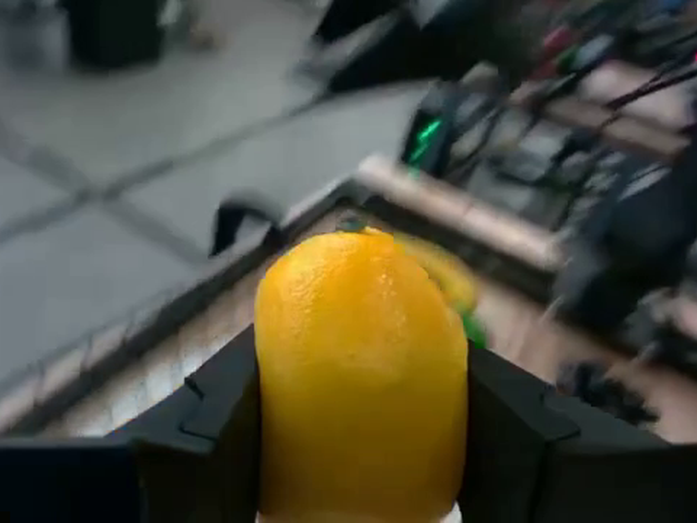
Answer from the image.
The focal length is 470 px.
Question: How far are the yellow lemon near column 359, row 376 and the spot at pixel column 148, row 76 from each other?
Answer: The distance of the yellow lemon near column 359, row 376 from the spot at pixel column 148, row 76 is about 3.65 metres.

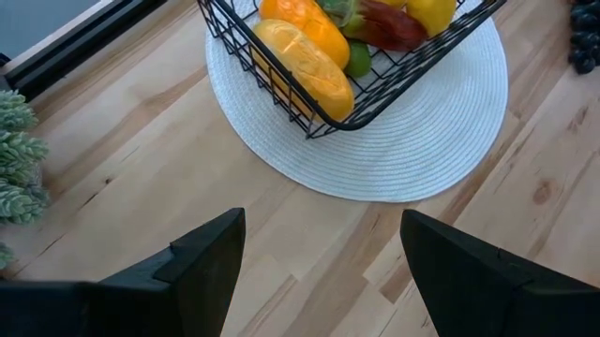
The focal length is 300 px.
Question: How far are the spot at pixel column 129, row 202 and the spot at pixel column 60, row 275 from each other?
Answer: The distance of the spot at pixel column 129, row 202 from the spot at pixel column 60, row 275 is about 0.08 metres.

